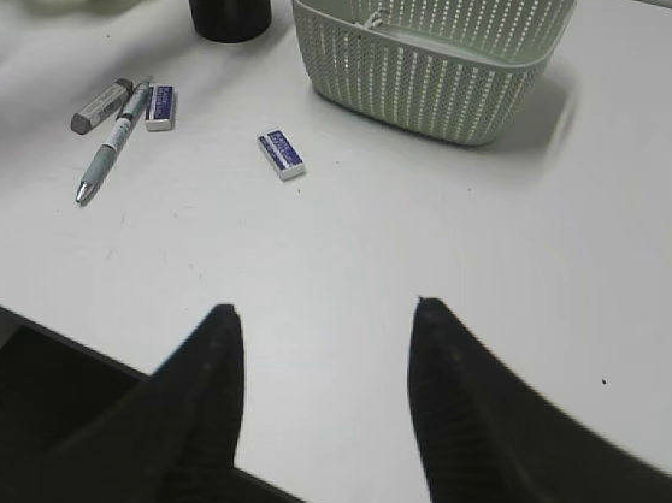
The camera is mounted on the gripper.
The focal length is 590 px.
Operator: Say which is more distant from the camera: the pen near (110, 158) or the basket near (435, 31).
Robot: The basket
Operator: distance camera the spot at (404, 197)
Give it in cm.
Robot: 43.5 centimeters
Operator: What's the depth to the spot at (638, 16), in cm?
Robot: 57.7 centimeters
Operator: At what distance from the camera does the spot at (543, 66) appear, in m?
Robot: 0.404 meters
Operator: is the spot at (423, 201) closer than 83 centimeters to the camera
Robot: Yep
